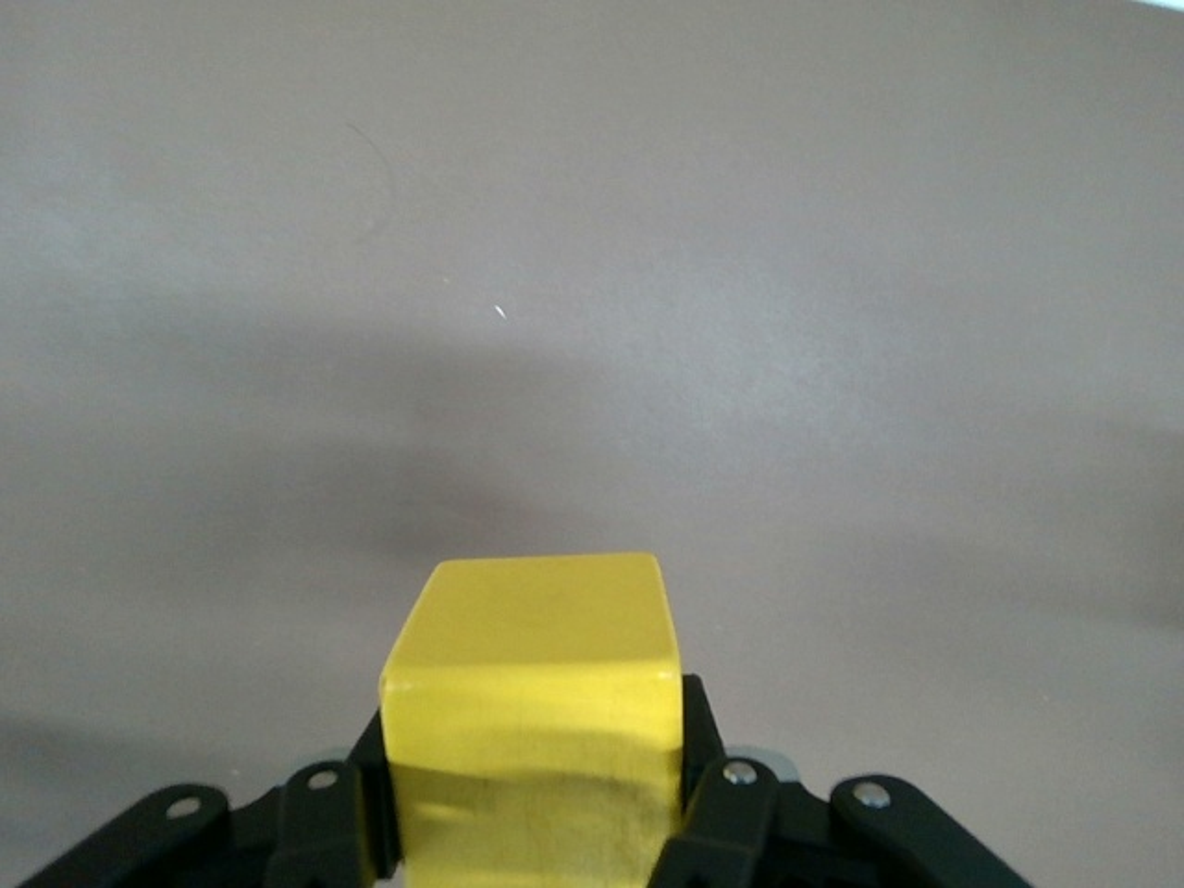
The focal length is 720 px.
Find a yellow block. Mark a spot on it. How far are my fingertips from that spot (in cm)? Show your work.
Where the fingertips would meet: pixel (549, 707), depth ≈ 16.4 cm
Yellow block: pixel (531, 685), depth ≈ 11.5 cm
Forward = object depth − fingertip depth = 11.5 − 16.4 = -4.9 cm
Right of the fingertips ≈ 0.0 cm
Down from the fingertips ≈ -2.1 cm
Straight-line distance = √(forward² + right² + down²) = √((-4.9)² + 0.0² + (-2.1)²) = 5.3 cm
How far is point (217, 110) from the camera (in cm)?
34.1
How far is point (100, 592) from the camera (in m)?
0.364
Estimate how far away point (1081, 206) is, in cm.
35.3
